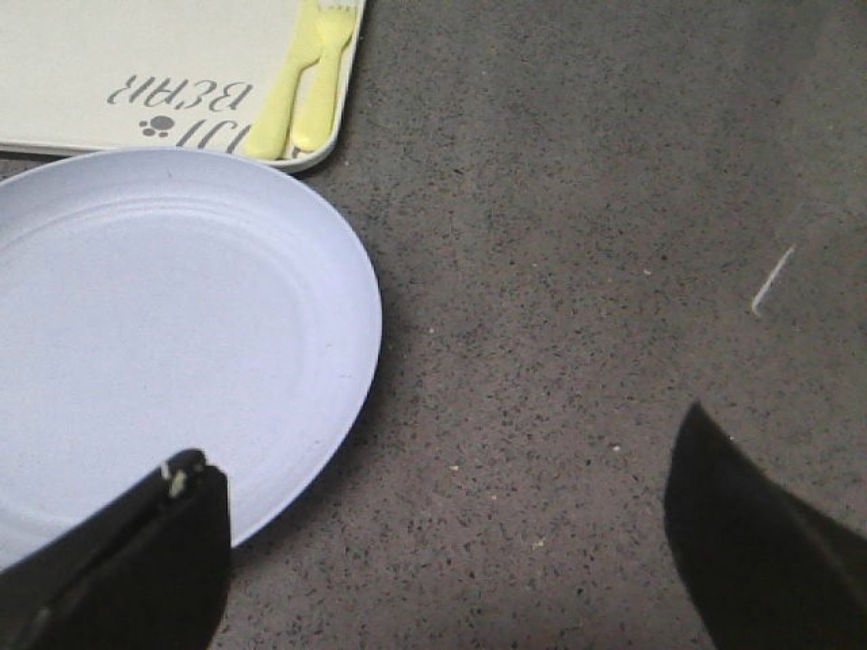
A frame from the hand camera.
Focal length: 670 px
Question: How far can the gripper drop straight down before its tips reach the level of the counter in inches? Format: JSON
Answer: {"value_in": 6.2}

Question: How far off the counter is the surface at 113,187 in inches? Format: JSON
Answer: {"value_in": 0.8}

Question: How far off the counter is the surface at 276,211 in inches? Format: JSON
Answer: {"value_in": 0.7}

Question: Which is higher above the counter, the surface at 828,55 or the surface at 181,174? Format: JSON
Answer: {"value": "surface at 181,174"}

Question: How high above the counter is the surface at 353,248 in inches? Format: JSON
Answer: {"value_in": 1.2}

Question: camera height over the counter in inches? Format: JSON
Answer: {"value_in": 10.7}

